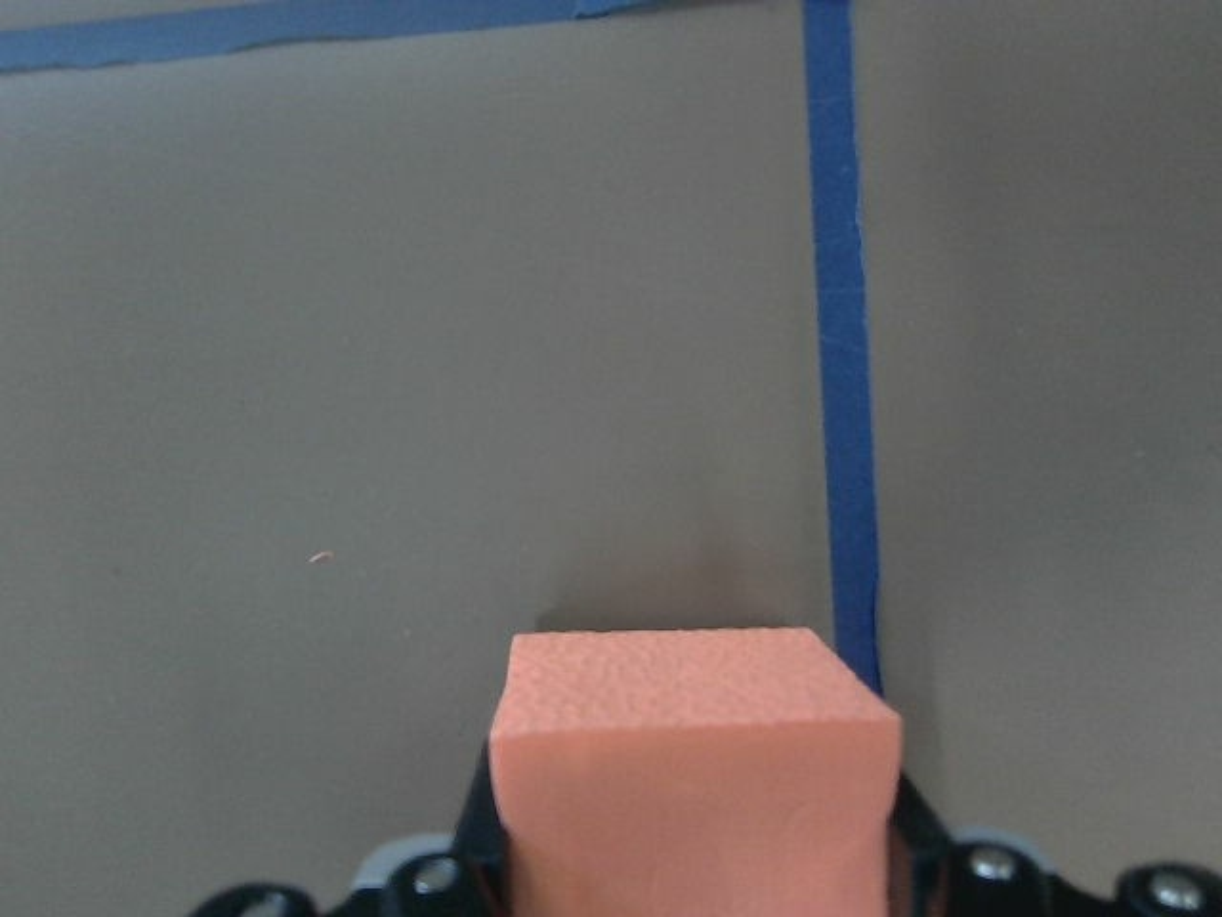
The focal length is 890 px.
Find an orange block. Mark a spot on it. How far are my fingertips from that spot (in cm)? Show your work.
Where the fingertips would meet: at (681, 780), depth ≈ 16.0 cm
Orange block: at (684, 772), depth ≈ 12.0 cm
Forward = object depth - fingertip depth = 12.0 - 16.0 = -4.0 cm
Right of the fingertips ≈ -0.3 cm
Down from the fingertips ≈ -1.6 cm
Straight-line distance = √(forward² + right² + down²) = √((-4.0)² + (-0.3)² + (-1.6)²) = 4.3 cm
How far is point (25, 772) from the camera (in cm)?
19.1
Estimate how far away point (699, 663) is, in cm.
15.0
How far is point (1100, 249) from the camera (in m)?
0.177
